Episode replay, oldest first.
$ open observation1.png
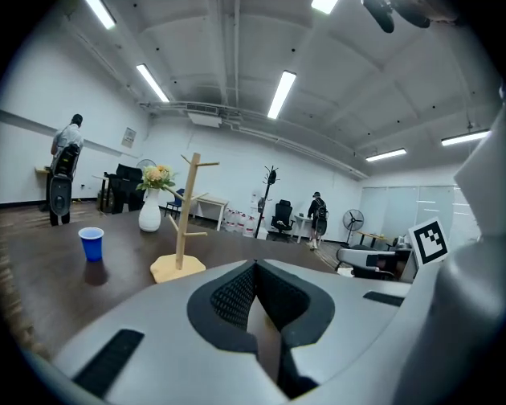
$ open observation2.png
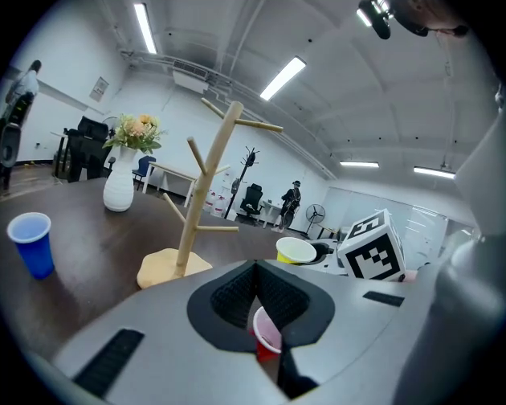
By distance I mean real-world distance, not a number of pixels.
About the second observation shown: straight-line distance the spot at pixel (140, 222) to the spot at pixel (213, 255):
0.25 m
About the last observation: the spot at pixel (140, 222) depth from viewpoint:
0.29 m
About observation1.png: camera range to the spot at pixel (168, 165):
3.14 m
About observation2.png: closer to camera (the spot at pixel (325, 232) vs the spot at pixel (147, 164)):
the spot at pixel (147, 164)
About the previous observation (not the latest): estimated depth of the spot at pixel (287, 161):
3.56 m
